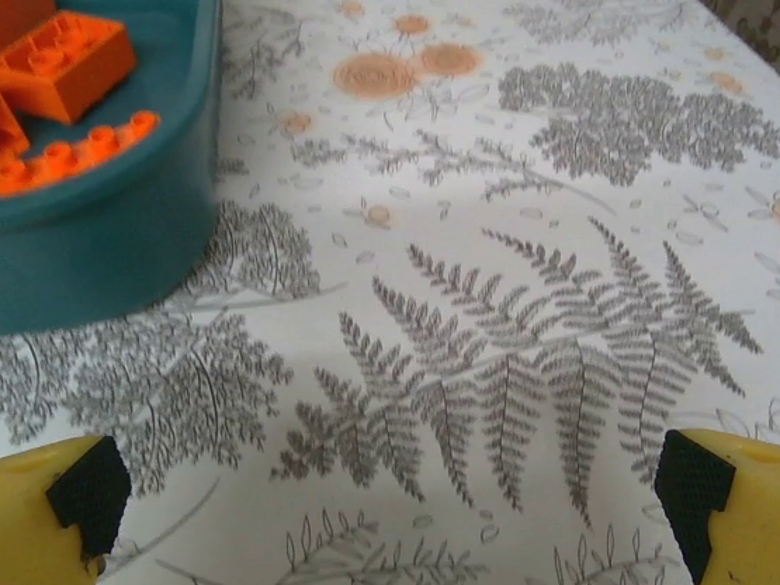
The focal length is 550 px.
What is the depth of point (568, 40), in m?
0.299
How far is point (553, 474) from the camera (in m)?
0.148
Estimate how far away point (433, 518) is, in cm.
14.0
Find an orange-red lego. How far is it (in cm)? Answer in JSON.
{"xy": [63, 161], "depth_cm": 18.9}
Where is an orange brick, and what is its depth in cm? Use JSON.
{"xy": [66, 65], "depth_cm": 21.8}
